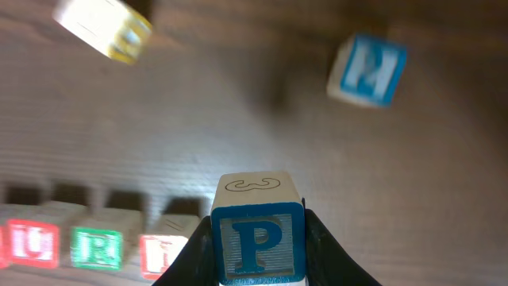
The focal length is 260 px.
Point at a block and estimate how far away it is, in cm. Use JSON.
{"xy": [258, 221], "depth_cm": 8.1}
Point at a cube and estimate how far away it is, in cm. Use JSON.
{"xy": [105, 234], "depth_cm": 15.8}
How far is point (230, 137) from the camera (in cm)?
17.7
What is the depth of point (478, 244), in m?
0.18
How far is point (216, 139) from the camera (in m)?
0.18
